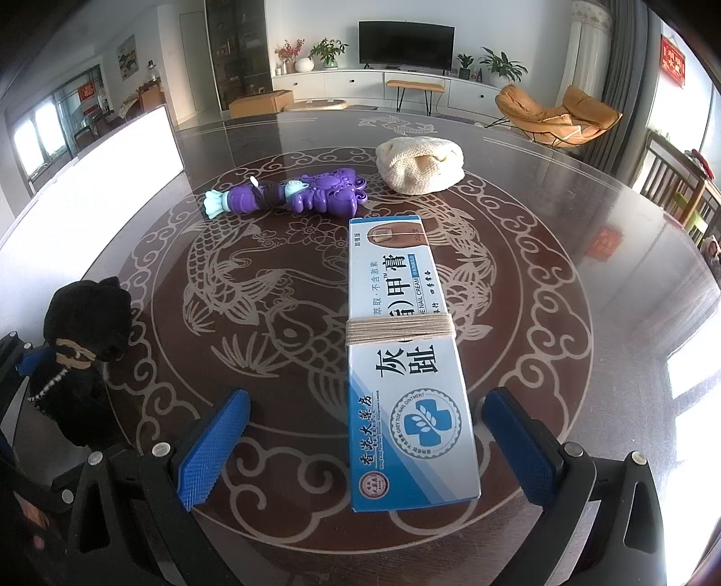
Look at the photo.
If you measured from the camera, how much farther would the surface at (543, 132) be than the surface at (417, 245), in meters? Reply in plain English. The range offset of the surface at (543, 132) beyond the surface at (417, 245) is 0.966 meters.
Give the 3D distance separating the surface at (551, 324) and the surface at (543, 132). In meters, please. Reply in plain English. The vector from the surface at (551, 324) to the surface at (543, 132) has a length of 1.667 meters.
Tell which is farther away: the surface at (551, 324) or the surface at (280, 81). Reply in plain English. When the surface at (551, 324) and the surface at (280, 81) are compared by camera distance, the farther is the surface at (280, 81).
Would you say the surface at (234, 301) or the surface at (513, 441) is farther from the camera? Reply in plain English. Between the surface at (234, 301) and the surface at (513, 441), the object deeper in the scene is the surface at (234, 301).
